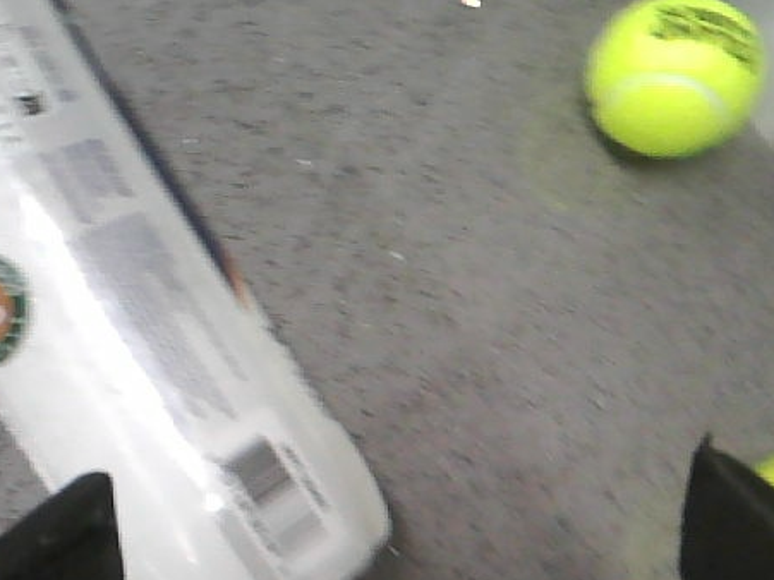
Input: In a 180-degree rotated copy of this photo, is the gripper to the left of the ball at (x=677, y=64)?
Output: no
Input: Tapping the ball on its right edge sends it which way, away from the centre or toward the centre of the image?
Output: toward the centre
